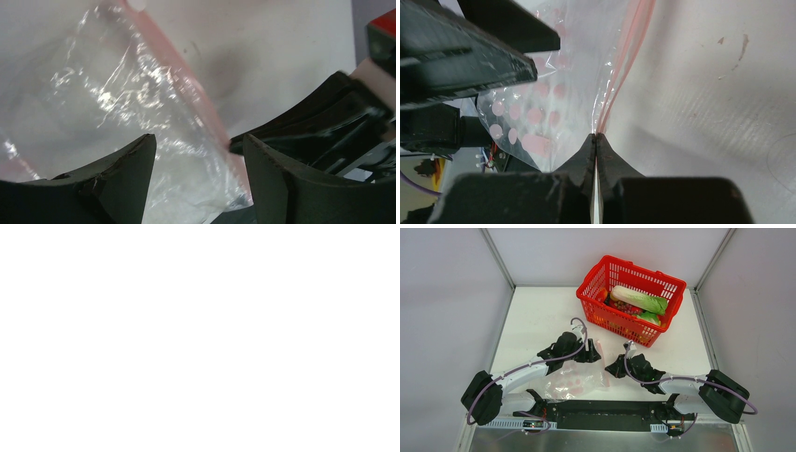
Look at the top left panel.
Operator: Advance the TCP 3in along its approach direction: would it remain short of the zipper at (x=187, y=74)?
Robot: Yes.
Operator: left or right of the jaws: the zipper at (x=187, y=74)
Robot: Left, that's it.
